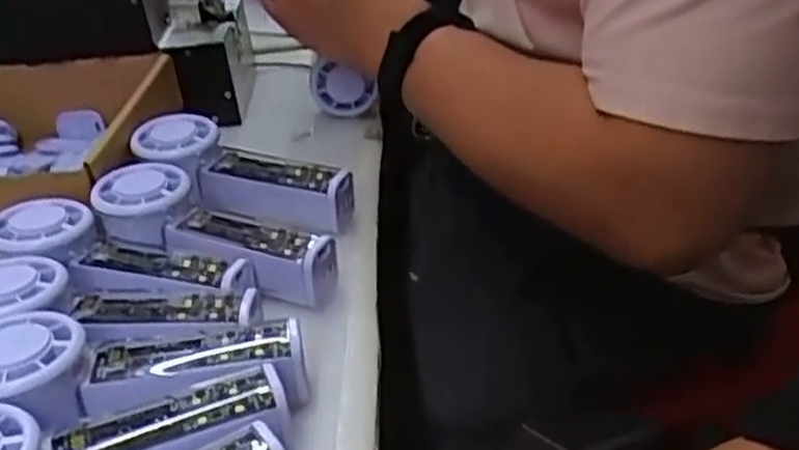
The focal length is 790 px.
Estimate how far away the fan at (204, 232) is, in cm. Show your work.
Edges: (95, 184), (336, 273)
Physical size ≈ 15.0 cm
Size in the image = √((336 − 95)² + (273 − 184)²) = 257 px
Distance from the camera = focal length × physical size / size in the image = 790 × 15.0 / 257 = 46.1 cm
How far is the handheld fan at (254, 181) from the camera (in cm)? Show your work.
Edges: (131, 135), (352, 218)
Physical size ≈ 15.7 cm
Size in the image = √((352 − 131)² + (218 − 135)²) = 236 px
Distance from the camera = focal length × physical size / size in the image = 790 × 15.7 / 236 = 52.6 cm
